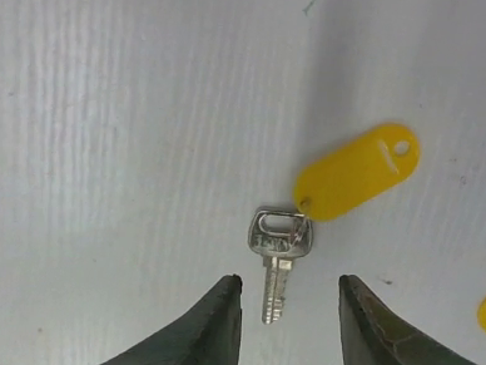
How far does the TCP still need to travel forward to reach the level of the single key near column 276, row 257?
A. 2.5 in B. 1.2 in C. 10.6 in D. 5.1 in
B
